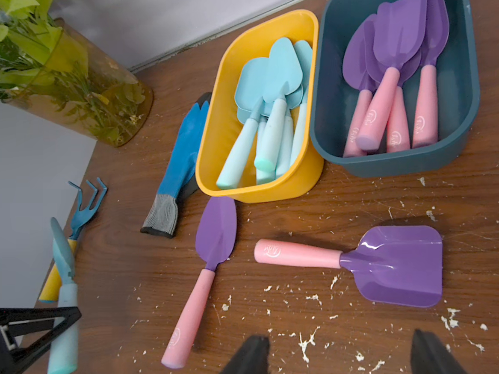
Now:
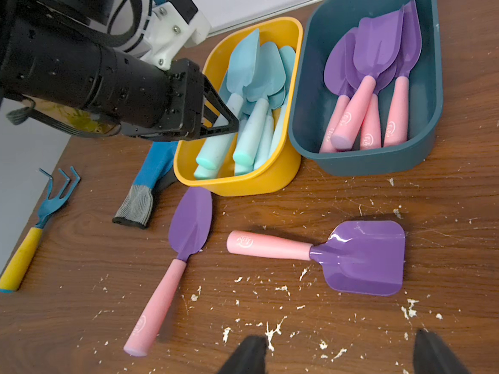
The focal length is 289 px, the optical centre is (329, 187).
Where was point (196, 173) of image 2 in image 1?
[219, 182]
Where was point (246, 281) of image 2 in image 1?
[276, 290]
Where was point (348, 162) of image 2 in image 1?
[375, 165]
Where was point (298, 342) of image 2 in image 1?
[333, 353]
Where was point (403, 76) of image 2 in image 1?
[429, 64]
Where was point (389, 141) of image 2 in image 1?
[418, 139]
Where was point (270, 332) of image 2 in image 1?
[303, 343]
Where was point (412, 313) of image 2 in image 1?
[453, 323]
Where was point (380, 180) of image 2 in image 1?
[410, 180]
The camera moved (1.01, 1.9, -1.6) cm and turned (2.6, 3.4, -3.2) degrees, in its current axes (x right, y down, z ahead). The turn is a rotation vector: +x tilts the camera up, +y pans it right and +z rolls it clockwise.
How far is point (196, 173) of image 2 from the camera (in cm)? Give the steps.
Same point in image 1: (219, 182)
Lens distortion: small
Without the rotation = (219, 182) rotated by (-2.6, -3.4, 3.2) degrees = (199, 188)
Disparity in y = 188 - 173 = 15 px
Pixels from centre = 188 - 187 = 1 px
Depth = (focal length × move down - pixels from centre × move ahead) / disparity = (289 × 1.9 - 1 × (-1.6)) / 15 = (549.1 - (-1.6)) / 15 = 550.7 / 15 = 36.7 cm
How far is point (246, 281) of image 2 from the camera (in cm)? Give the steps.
Same point in image 1: (276, 290)
Lens distortion: small, but non-square pixels can throw off triangulation
Depth ≈ 34.9 cm
